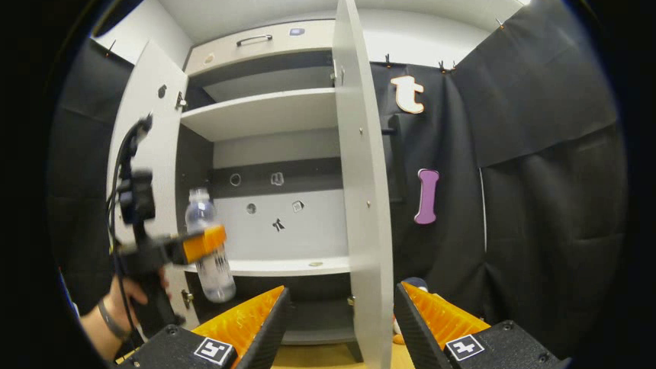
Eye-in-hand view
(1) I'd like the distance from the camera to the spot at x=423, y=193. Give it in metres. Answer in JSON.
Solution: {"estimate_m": 1.002}
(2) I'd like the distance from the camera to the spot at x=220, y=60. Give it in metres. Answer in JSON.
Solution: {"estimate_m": 0.533}
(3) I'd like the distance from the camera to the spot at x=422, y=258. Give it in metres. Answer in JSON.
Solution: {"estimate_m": 0.983}
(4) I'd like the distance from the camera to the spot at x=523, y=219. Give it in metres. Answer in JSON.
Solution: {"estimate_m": 0.692}
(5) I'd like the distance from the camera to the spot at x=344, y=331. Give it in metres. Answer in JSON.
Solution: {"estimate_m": 0.459}
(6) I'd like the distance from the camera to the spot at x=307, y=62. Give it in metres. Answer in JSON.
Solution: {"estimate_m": 0.590}
